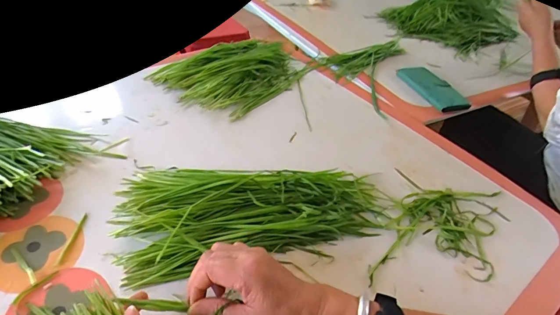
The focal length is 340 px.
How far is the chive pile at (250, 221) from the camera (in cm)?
44.8
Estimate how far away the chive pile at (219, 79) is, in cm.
73.3
